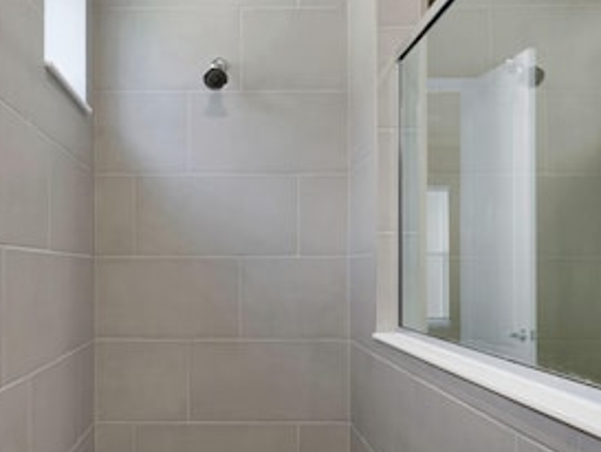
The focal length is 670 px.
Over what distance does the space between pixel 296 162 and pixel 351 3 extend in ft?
1.77

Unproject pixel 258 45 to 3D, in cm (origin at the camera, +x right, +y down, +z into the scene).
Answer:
(-15, -60, 230)

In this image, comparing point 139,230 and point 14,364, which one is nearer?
point 14,364

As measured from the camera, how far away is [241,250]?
224 centimetres

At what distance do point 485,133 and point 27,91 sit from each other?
93 cm

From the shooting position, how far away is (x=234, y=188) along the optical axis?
2253mm

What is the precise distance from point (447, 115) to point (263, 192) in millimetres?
860

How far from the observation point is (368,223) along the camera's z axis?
2.00 metres

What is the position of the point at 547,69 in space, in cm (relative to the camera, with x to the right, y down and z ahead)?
(38, -24, 116)

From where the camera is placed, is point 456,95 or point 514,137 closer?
point 514,137

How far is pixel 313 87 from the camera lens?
2314 mm

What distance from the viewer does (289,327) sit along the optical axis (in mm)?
2244

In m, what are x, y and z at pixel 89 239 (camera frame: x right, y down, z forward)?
(-0.68, 0.04, 2.09)

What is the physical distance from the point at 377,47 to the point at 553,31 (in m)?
0.84

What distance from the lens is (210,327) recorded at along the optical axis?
222 centimetres

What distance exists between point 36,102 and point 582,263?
1.13 metres

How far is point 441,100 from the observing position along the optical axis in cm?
158

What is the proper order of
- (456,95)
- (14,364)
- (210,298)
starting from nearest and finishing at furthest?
1. (14,364)
2. (456,95)
3. (210,298)

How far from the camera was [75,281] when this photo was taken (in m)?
1.87

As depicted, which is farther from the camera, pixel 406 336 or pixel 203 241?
pixel 203 241

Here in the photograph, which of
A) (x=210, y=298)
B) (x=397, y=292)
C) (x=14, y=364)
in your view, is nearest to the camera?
(x=14, y=364)

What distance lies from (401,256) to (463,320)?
0.47 m

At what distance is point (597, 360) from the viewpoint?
93cm
